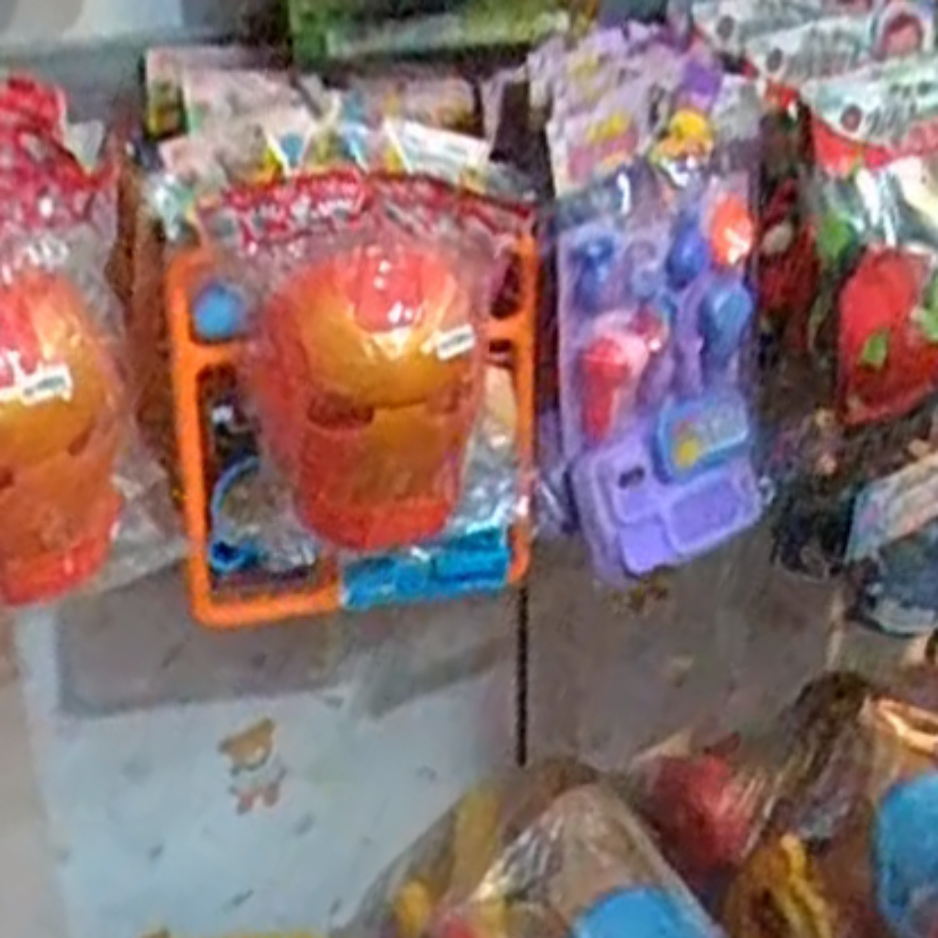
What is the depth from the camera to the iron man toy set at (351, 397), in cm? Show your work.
Edges: (348, 166), (348, 611)
Actual size across the line of sight ~ 31.5 cm
Size in pixels = 611 - 166 = 445 px
Focal length ~ 1520 px
Distance = focal length * actual size / size in pixels = 1520 * 31.5 / 445 = 107.6 cm
